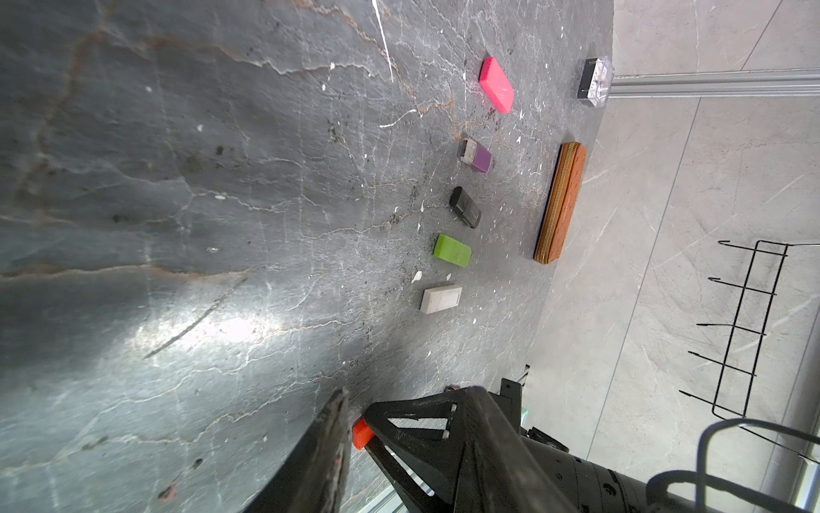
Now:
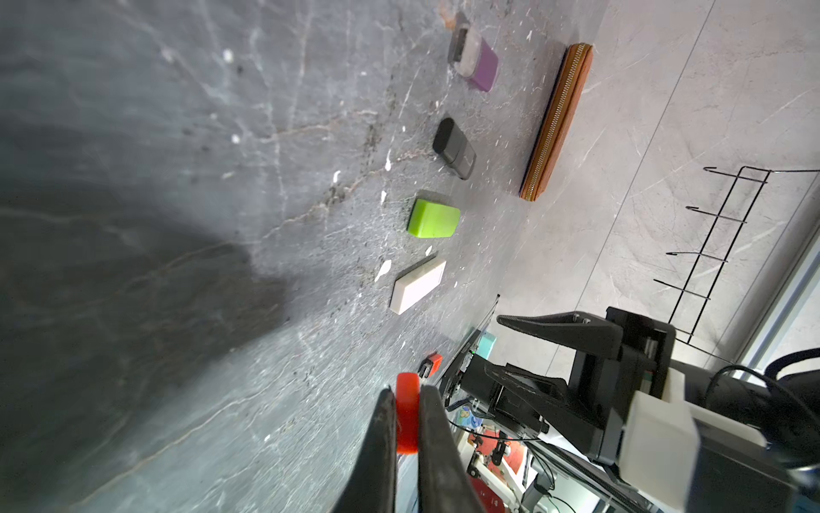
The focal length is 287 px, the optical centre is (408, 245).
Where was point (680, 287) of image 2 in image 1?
[721, 361]
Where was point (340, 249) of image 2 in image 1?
[394, 251]
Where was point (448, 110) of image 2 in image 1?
[459, 182]
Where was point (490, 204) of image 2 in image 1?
[501, 257]
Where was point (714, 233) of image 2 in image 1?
[745, 305]
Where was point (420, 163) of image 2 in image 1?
[441, 211]
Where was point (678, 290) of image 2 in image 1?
[719, 365]
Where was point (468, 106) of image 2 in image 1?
[473, 181]
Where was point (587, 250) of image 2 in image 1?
[615, 321]
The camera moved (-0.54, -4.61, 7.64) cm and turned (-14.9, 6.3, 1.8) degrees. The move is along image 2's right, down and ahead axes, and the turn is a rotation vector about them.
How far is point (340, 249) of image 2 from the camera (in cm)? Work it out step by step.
In image 1: (394, 251)
Lens distortion: small
Corrected for the turn = (394, 251) rotated by (14.9, -6.3, -1.8) degrees = (360, 176)
Shift in y = 176 − 249 = -73 px
Pixels from centre = 176 − 245 = -69 px
Depth = (focal length × move down − pixels from centre × move ahead) / shift = (287 × (-4.61) − (-69) × 7.64) / (-73) = (-1323.07 − (-527.16)) / (-73) = -795.91 / (-73) = 10.9 cm
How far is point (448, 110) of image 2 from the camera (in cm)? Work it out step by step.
In image 1: (459, 182)
Lens distortion: small, but non-square pixels can throw off triangulation
Depth ≈ 14.1 cm
